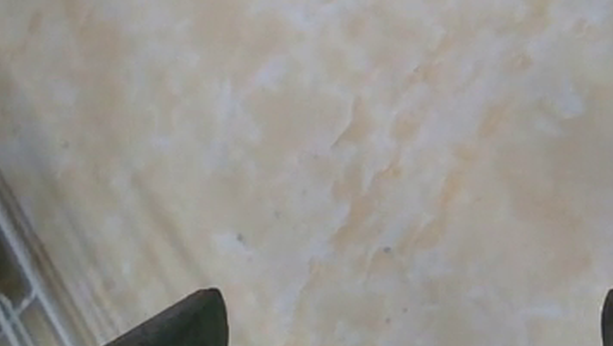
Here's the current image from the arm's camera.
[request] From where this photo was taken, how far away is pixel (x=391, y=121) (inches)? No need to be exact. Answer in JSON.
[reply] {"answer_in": 13}
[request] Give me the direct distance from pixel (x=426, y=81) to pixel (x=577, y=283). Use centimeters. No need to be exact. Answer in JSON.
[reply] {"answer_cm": 11}
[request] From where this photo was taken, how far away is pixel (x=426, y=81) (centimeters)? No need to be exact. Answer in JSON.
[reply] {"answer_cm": 33}
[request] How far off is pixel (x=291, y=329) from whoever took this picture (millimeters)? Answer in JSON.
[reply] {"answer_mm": 372}
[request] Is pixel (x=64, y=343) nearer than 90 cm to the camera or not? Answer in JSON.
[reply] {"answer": true}
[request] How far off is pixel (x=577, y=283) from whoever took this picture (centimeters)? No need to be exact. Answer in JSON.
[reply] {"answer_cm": 29}
